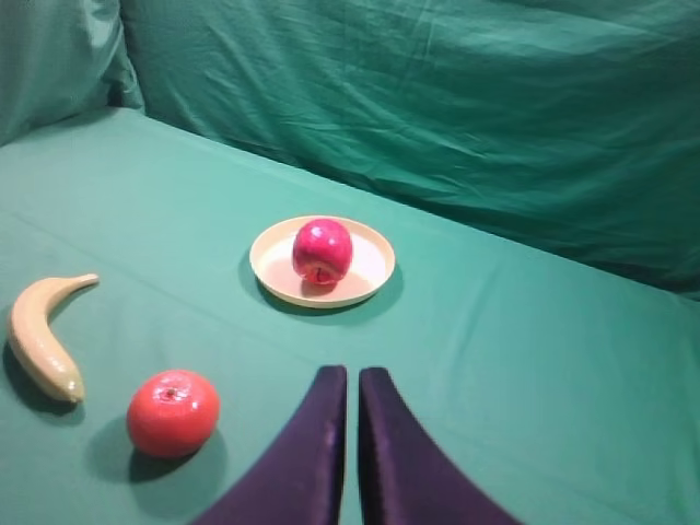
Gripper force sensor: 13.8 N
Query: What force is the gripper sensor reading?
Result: The gripper force sensor reads 13.8 N.
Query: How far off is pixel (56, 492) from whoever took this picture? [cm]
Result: It's roughly 43.5 centimeters from the lens.
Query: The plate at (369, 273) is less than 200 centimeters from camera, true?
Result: yes
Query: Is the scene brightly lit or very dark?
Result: Brightly lit
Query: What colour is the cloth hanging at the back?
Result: The cloth at the back is green.
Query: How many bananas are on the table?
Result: Just one
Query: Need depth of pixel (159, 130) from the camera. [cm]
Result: Its depth is about 98.6 centimeters.
